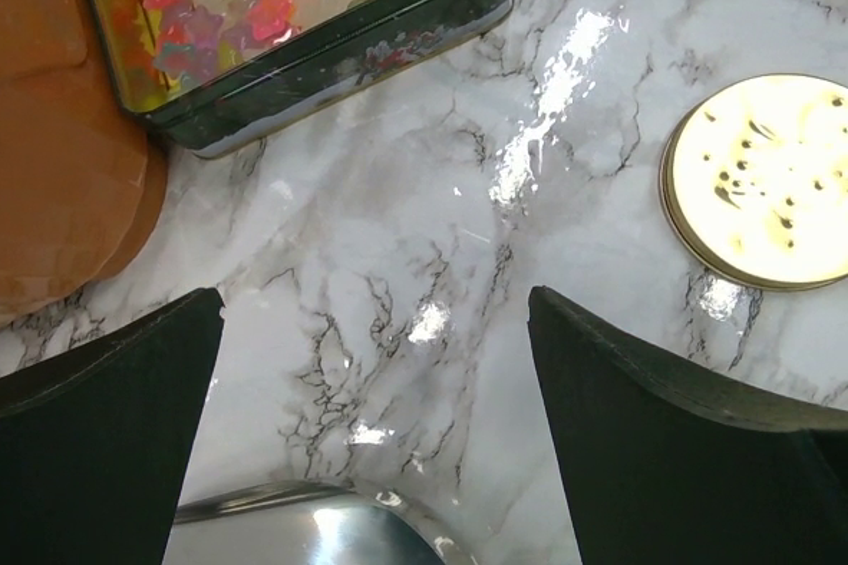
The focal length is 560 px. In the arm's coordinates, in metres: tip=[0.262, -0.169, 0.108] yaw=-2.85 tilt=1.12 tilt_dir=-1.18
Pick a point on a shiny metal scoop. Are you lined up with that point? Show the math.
Shiny metal scoop: at (294, 524)
Spot straight below the gripper: (425, 323)
Error right in the image ≈ -0.056 m
Error up in the image ≈ -0.081 m
Image right, in the arm's axes = (cos(yaw), sin(yaw)) = (cos(-2.85), sin(-2.85)) = (-0.958, -0.287)
Image up, in the arm's axes = (-sin(yaw), cos(yaw)) = (0.287, -0.958)
Move = error right * image right + error up * image up = -0.056 * (-0.958, -0.287) + (-0.081) * (0.287, -0.958) = (0.030, 0.094) m
Target = tip + move = (0.262, -0.169) + (0.030, 0.094) = (0.292, -0.075) m
Distance to move = sqrt(0.030^2 + 0.094^2) = 0.099 m
Lined up (within 0.02 m)? 0.099 >= 0.02, so no
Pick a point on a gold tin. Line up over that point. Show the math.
Gold tin: at (754, 165)
Spot straight below the gripper: (425, 323)
Error right in the image ≈ 0.131 m
Error up in the image ≈ 0.056 m
Image right, in the arm's axes = (cos(yaw), sin(yaw)) = (cos(-2.85), sin(-2.85)) = (-0.958, -0.287)
Image up, in the arm's axes = (-sin(yaw), cos(yaw)) = (0.287, -0.958)
Move = error right * image right + error up * image up = 0.131 * (-0.958, -0.287) + 0.056 * (0.287, -0.958) = (-0.109, -0.091) m
Target = tip + move = (0.262, -0.169) + (-0.109, -0.091) = (0.153, -0.260) m
Distance to move = sqrt((-0.109)^2 + (-0.091)^2) = 0.142 m
Lined up before the move (within 0.02 m)? 0.142 >= 0.02, so no
